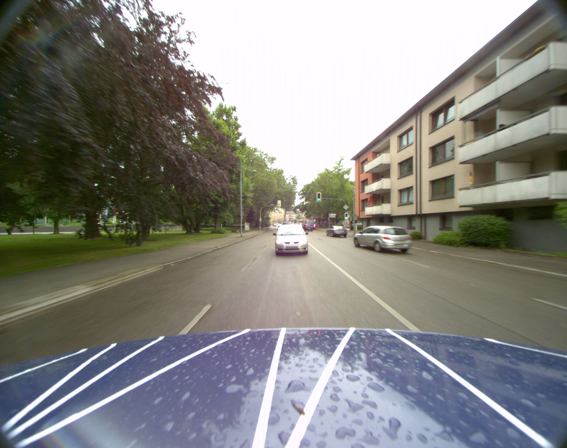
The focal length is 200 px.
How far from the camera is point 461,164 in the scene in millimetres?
12851

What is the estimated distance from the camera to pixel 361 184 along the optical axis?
3003cm

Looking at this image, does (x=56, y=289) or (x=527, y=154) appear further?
(x=527, y=154)

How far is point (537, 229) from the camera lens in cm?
1012

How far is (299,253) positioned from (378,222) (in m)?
19.3

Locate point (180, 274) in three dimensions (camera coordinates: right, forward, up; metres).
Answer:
(-3.68, 7.23, -1.80)

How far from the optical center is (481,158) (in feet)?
38.5

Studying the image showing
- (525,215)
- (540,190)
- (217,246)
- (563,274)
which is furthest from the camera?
(217,246)

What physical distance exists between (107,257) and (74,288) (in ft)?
18.5

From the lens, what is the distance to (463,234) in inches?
491

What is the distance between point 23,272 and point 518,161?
2286 centimetres

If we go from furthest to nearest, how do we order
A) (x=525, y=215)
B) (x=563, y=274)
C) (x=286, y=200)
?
1. (x=286, y=200)
2. (x=525, y=215)
3. (x=563, y=274)

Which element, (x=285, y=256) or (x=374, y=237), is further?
(x=374, y=237)

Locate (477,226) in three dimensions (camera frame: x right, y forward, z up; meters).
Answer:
(10.96, 11.46, -0.15)

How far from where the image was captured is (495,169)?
1267 centimetres

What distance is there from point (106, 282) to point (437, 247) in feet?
57.3

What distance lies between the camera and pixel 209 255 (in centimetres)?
1185

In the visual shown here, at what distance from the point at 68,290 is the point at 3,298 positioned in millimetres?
1008

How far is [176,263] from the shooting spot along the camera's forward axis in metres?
8.97

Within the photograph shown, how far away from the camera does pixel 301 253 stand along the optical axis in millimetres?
10380

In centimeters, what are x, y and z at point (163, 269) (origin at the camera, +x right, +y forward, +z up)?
(-467, 792, -177)

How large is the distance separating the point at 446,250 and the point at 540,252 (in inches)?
144

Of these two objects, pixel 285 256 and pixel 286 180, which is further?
pixel 286 180
